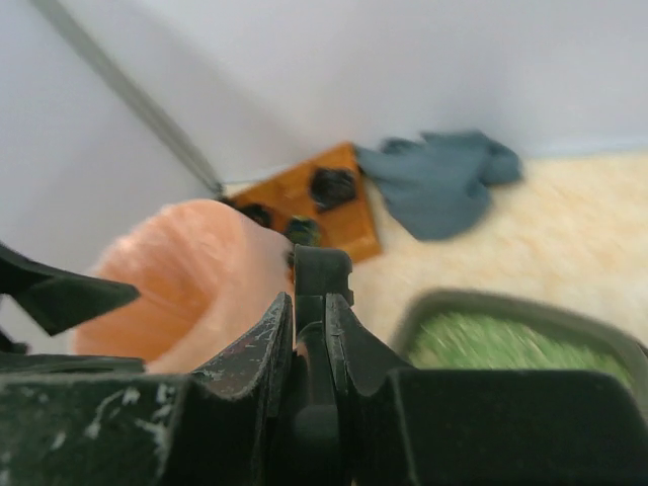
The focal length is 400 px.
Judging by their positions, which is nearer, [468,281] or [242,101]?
[468,281]

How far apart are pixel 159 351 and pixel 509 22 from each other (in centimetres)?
63.0

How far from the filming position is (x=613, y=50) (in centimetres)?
48.6

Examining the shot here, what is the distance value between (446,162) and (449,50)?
157 millimetres

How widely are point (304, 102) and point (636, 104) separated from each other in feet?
1.660

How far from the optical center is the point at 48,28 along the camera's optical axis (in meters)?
0.709

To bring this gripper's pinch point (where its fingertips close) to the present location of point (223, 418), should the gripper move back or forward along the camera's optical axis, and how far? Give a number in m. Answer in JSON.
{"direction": "back", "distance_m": 0.104}

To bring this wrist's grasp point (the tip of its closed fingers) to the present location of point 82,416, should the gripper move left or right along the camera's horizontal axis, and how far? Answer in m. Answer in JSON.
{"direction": "left", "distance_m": 0.016}

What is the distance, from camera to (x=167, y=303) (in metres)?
0.557

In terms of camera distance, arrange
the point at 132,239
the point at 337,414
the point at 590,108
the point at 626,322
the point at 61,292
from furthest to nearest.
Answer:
the point at 590,108 → the point at 132,239 → the point at 626,322 → the point at 61,292 → the point at 337,414

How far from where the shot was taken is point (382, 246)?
0.651m

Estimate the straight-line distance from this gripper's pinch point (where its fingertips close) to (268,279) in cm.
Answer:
27.1

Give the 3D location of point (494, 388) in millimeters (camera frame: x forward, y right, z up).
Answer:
(34, 15, -12)

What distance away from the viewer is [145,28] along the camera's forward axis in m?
0.704

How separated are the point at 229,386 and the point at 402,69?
63.1cm

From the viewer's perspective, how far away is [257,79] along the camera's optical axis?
0.721 metres

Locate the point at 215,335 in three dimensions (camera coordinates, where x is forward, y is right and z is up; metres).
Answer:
(0.364, -0.100, -0.082)

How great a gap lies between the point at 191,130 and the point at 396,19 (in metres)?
0.539

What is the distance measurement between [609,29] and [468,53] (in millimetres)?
162

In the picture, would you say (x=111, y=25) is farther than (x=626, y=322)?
Yes

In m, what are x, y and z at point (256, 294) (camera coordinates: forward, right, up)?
(0.396, -0.067, -0.048)

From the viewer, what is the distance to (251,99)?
76.8 cm

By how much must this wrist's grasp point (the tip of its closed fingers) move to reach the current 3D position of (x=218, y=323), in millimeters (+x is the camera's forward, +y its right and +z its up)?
(217, -94, -51)

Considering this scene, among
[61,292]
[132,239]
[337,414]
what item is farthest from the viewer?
[132,239]

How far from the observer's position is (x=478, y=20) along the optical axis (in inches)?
20.19

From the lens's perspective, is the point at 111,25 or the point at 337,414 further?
the point at 111,25

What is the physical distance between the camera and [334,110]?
2.376ft
